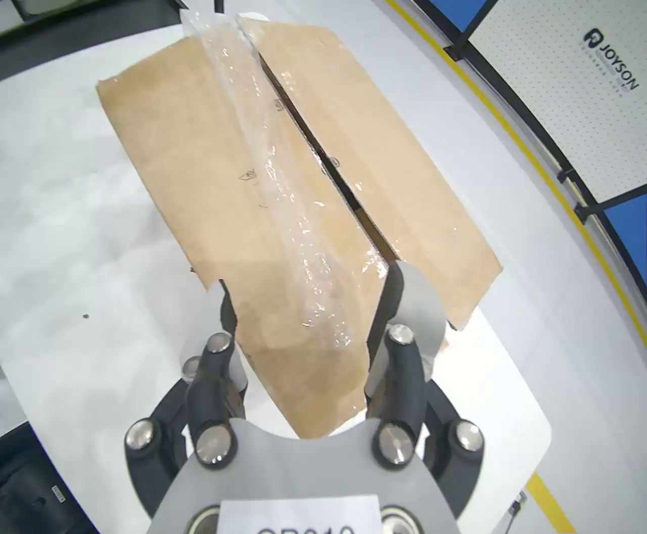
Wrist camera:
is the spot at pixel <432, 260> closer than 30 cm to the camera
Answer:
Yep.
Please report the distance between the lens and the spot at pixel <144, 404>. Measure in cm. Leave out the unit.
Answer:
27.0
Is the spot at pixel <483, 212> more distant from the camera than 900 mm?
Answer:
Yep.
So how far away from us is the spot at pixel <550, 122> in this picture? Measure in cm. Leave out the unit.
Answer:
146.8
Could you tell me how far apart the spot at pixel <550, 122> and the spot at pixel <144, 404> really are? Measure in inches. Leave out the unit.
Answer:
95.7
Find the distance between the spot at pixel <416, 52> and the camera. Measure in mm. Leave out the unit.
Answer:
1504
